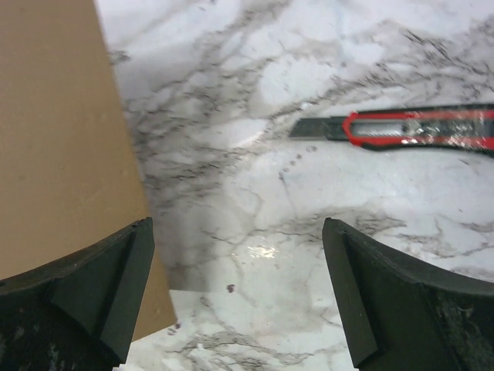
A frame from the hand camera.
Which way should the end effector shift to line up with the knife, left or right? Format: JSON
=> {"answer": "right"}
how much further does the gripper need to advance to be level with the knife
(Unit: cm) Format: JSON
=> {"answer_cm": 8.9}
